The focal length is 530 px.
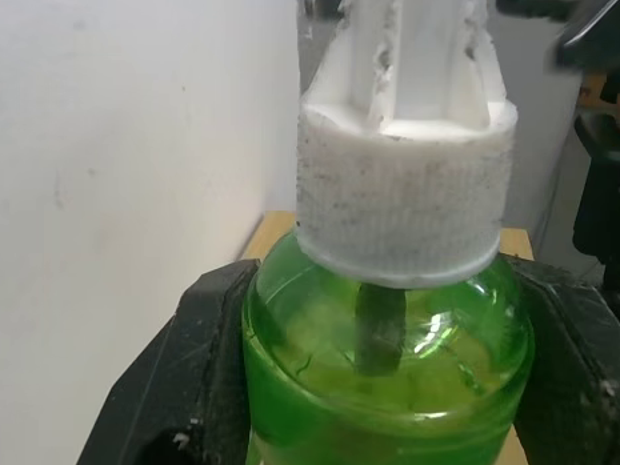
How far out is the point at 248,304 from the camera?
77mm

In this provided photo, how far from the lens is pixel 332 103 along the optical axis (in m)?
0.061

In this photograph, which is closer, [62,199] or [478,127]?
[478,127]

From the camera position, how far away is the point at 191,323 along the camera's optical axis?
72mm

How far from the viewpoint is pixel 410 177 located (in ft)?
0.186

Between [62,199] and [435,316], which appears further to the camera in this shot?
[62,199]

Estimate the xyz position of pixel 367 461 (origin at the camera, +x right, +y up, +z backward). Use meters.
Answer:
(0.008, -0.030, -0.069)

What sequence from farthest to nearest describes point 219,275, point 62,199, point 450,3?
point 62,199 > point 219,275 > point 450,3

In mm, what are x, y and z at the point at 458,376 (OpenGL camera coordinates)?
(19, -18, -67)

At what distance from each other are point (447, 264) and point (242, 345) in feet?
0.105

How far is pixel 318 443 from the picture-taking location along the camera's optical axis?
0.070m

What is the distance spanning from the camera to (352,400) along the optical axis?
2.62 inches

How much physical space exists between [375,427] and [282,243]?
0.096 ft

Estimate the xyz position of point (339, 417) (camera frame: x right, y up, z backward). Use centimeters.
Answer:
(0.4, -2.3, -6.7)

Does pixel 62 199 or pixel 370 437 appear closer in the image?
pixel 370 437

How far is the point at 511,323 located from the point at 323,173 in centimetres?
3.3

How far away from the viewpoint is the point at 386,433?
66mm

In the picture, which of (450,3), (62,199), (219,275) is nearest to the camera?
(450,3)

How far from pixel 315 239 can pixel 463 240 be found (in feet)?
0.058

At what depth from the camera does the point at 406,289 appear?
63 mm

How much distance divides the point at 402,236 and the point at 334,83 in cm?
1.9

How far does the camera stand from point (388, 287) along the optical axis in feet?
0.210
